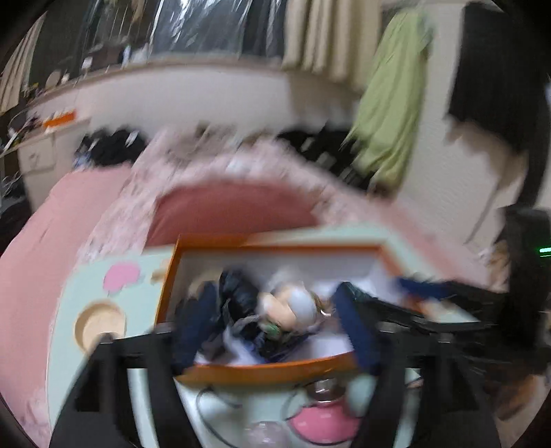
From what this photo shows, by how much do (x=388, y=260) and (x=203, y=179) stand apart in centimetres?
42.1

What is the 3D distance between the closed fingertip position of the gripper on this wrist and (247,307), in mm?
34

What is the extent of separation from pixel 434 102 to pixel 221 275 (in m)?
1.167

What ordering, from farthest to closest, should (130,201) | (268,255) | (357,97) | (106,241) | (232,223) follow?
(357,97)
(130,201)
(106,241)
(232,223)
(268,255)

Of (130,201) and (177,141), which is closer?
(130,201)

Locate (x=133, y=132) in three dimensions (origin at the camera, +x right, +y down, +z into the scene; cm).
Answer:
(-80.4, -56.7, 91.7)

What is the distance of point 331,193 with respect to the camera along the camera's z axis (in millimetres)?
817

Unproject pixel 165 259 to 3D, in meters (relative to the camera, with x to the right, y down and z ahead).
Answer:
(-0.146, 0.038, 0.257)

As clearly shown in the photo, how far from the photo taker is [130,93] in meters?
0.842

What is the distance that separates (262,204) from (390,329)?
29.9cm

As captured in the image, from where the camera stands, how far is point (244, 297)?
0.502 feet

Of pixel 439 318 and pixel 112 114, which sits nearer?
pixel 439 318

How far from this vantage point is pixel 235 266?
0.215 metres

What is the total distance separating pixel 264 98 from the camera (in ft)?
3.597

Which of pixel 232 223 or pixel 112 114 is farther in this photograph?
pixel 112 114

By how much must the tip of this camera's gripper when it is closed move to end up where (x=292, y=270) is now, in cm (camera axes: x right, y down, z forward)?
(2.0, 0.7, 9.5)

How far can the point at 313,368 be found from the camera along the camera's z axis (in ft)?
0.443

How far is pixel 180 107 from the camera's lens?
99.4cm

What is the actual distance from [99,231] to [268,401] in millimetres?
572

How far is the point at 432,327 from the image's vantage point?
9.0 cm

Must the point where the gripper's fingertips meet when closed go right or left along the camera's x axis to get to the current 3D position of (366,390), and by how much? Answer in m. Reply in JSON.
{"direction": "right", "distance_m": 0.089}

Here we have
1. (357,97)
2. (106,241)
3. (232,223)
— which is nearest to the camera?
(232,223)

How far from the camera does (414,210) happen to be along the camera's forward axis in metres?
0.909

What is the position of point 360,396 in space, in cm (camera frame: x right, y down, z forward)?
(8.2, 15.6, 14.2)

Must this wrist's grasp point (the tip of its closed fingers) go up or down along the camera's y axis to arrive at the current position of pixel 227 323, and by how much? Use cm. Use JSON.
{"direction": "down", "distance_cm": 3.8}

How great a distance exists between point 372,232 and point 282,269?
24.2cm

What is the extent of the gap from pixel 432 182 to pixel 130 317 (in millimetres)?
1142
